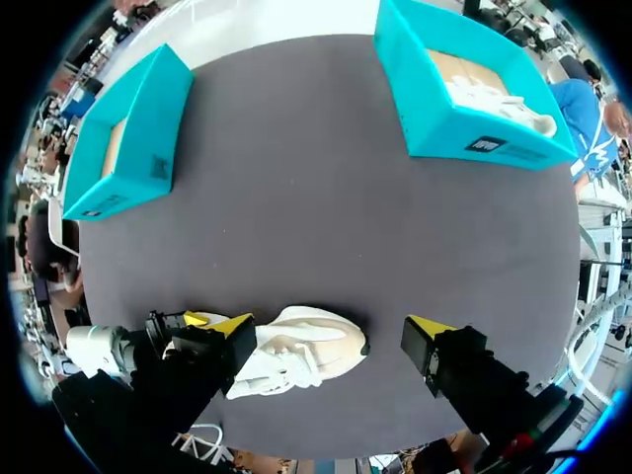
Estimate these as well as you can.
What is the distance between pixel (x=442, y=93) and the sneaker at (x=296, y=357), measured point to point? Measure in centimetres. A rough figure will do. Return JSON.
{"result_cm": 32}
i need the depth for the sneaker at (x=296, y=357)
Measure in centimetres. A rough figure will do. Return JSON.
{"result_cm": 20}
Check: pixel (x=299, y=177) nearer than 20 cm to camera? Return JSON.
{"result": false}
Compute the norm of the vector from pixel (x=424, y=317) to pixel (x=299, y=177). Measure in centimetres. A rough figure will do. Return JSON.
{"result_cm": 28}
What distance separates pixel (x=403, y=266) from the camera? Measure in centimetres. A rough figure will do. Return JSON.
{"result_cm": 28}
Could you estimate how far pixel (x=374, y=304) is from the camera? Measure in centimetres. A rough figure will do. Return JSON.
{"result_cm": 29}
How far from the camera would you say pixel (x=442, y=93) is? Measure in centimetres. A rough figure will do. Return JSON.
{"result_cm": 15}
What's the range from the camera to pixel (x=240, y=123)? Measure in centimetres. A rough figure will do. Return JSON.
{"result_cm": 28}
